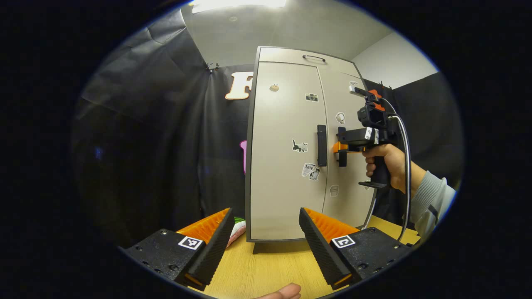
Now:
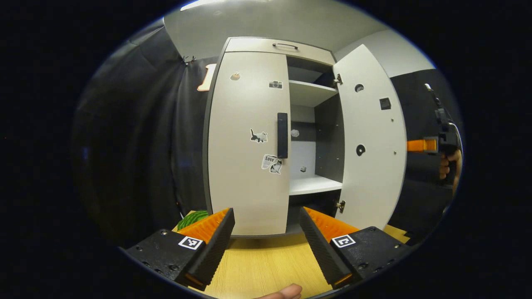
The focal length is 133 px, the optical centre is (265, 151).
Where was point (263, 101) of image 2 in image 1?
[302, 113]
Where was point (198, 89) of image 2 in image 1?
[225, 97]
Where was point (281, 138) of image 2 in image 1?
[321, 148]
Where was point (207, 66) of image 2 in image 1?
[232, 74]
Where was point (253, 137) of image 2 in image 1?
[295, 146]
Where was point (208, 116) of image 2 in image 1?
[251, 125]
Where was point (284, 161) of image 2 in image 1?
[322, 169]
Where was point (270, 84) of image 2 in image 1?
[307, 97]
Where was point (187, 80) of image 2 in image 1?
[213, 88]
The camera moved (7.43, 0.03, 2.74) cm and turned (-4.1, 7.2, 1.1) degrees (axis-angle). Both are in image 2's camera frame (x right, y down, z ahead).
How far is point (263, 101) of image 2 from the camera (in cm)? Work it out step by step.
Same point in image 1: (302, 113)
Lens distortion: too large to triangulate
Estimated depth ≈ 38.4 cm
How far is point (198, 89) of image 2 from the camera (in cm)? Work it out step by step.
Same point in image 1: (225, 97)
Lens distortion: too large to triangulate
Estimated depth ≈ 75.3 cm
